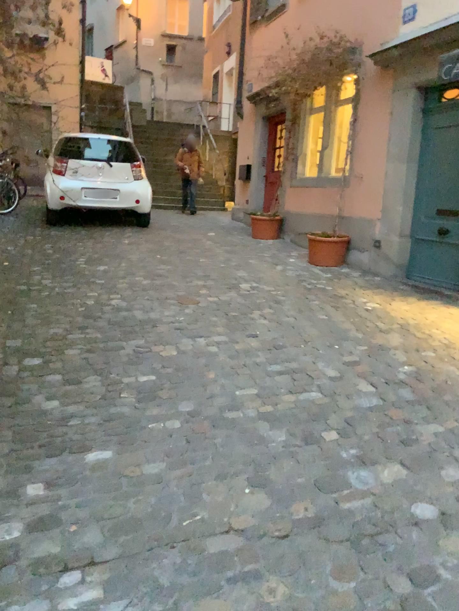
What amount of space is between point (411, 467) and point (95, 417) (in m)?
1.47

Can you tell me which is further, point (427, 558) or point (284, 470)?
point (284, 470)

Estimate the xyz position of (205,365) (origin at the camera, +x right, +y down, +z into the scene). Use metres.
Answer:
(-0.14, 0.41, 3.13)

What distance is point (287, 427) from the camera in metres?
2.45

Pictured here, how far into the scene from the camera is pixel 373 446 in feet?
7.58

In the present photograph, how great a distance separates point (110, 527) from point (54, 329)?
82.8 inches

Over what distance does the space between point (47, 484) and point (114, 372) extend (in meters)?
1.04

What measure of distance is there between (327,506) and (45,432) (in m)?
1.31

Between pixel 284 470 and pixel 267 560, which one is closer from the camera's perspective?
pixel 267 560

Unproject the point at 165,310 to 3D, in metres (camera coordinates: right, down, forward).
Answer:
(-0.52, 0.09, 4.12)

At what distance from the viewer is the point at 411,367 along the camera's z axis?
320 cm

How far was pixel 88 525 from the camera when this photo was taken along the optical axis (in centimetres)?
175

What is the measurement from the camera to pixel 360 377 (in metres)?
3.04

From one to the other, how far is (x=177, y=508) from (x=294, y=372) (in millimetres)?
1400

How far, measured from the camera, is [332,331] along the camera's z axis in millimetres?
3799

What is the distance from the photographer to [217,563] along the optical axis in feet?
5.25

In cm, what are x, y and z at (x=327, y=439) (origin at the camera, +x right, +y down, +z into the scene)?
(46, 66, 235)

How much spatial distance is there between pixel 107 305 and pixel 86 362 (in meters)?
1.14

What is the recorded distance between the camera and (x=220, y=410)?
2.59 metres

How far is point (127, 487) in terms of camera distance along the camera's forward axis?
196cm
